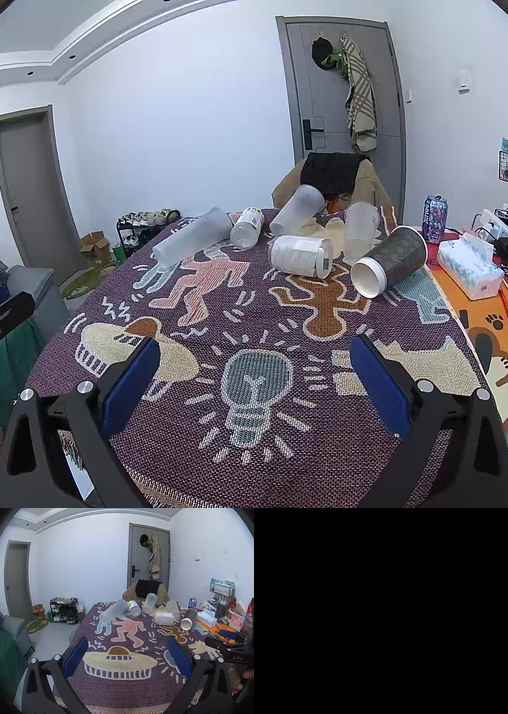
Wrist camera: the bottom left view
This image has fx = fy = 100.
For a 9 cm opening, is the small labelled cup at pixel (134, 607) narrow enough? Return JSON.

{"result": true}

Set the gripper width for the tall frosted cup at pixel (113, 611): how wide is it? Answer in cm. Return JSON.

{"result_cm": 6.8}

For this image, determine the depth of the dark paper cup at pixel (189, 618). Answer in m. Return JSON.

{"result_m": 0.414}

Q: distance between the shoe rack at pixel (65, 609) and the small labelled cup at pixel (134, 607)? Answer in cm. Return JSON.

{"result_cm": 174.7}

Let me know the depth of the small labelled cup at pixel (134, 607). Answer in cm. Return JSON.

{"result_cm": 55.9}

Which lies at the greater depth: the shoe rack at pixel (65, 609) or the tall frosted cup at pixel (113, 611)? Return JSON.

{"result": "shoe rack"}

